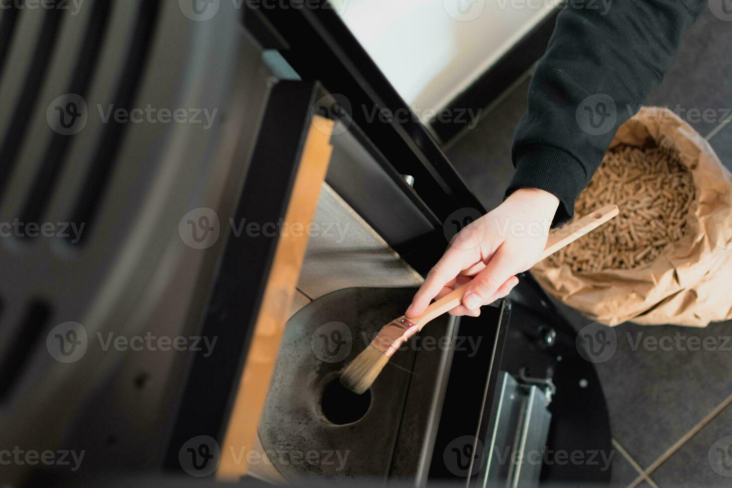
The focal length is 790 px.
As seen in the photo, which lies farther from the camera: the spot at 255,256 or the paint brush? paint brush
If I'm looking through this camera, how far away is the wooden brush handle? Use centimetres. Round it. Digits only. 71
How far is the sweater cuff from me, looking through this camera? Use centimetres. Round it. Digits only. 71
